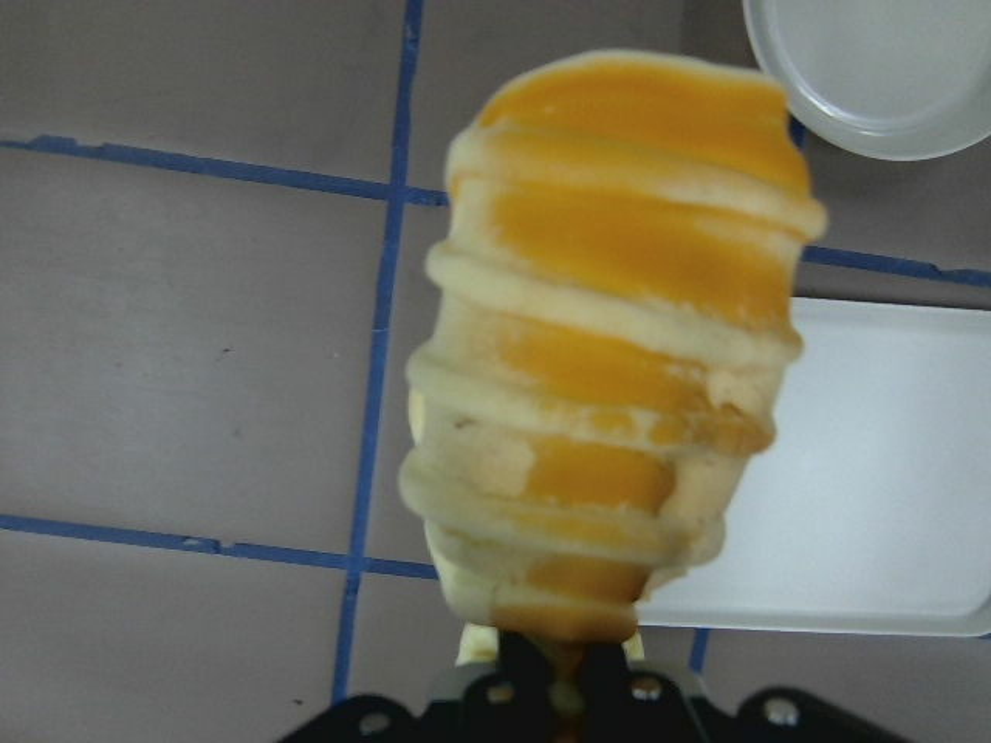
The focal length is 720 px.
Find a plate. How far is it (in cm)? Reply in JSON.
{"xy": [858, 522], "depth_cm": 48.2}
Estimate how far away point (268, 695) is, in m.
0.49
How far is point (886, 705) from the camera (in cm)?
50.6
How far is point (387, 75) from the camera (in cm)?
42.7
